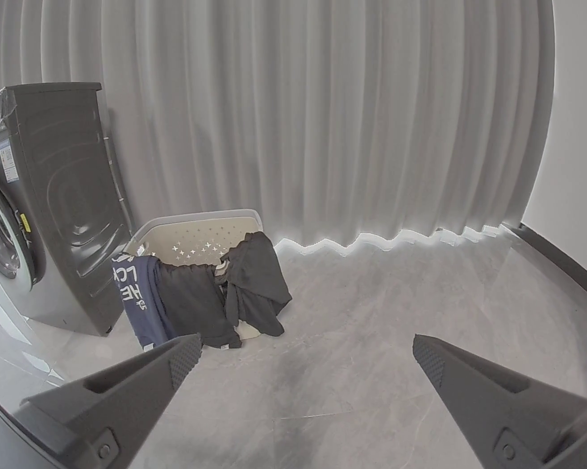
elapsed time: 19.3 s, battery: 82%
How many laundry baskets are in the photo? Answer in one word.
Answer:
One
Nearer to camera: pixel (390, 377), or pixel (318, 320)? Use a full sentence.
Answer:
Looking at pixel (390, 377) and pixel (318, 320), the camera sits closer to pixel (390, 377).
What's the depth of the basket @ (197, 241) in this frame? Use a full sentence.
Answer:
The basket @ (197, 241) sits 77.5 cm from the camera.
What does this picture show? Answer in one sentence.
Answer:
A gripper faces a light laundry basket with dark clothes hanging over its edge, beside a dark washing machine and in front of a long curtain.
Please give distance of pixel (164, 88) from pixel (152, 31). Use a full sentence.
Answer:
Between pixel (164, 88) and pixel (152, 31), the distance is 23.7 cm.
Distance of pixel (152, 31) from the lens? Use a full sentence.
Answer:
Pixel (152, 31) appears at a camera distance of 61.0 cm.
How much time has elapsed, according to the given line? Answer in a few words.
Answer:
19.3 s
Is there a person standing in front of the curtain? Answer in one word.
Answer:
No
